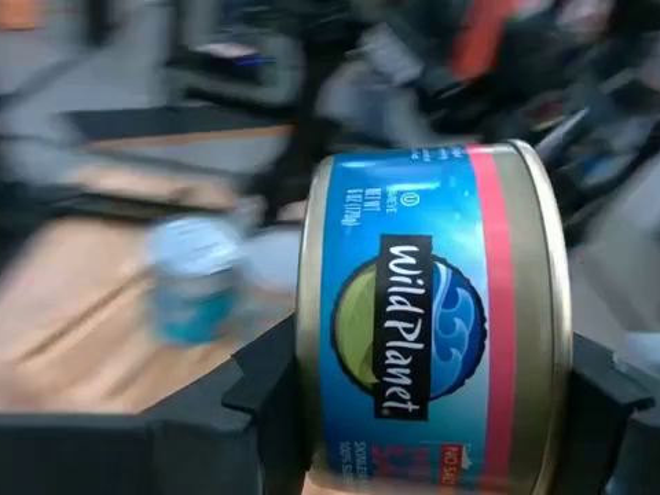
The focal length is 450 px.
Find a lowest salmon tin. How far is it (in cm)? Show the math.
Location: (436, 334)
Opposite edges: (297, 317), (568, 317)
Apparent size = 568 - 297 = 271 px
Physical size ≈ 4.6 cm
Depth = focal length * physical size / apparent size = 450 * 4.6 / 271 = 7.6 cm
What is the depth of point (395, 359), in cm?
7.4
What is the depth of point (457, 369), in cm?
7.3
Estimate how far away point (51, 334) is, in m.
0.392
